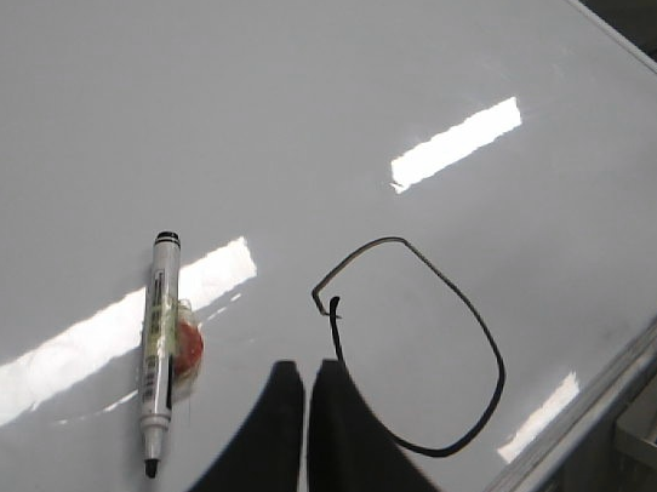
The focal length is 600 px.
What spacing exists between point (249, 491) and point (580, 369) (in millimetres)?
400

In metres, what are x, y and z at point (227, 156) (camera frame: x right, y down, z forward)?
(-0.073, -0.064, 0.425)

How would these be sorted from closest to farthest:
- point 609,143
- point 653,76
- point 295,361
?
point 295,361 < point 609,143 < point 653,76

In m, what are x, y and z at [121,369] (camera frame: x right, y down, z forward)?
(-0.108, 0.064, 0.312)

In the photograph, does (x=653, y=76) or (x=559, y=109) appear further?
(x=653, y=76)

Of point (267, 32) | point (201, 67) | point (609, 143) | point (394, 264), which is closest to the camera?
point (394, 264)

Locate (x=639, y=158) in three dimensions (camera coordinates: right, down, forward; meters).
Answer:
(0.307, -0.087, 0.607)

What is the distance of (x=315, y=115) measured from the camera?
48.4 centimetres

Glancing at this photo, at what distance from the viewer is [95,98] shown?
0.414 m

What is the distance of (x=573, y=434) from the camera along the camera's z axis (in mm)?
386

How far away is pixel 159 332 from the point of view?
30.7cm

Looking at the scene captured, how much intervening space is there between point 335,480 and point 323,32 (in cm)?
53.2

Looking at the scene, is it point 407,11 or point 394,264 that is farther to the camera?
point 407,11

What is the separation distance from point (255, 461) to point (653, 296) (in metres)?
0.495

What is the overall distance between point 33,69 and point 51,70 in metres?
0.012

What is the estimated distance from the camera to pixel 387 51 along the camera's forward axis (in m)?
0.572

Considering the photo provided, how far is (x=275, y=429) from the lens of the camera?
86 mm

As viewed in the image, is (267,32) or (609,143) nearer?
(267,32)

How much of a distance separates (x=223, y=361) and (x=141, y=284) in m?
0.066

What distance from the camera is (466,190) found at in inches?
19.35

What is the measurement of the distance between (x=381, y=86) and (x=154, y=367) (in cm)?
34.3

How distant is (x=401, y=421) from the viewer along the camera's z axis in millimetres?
352

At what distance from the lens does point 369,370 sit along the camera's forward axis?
364 millimetres
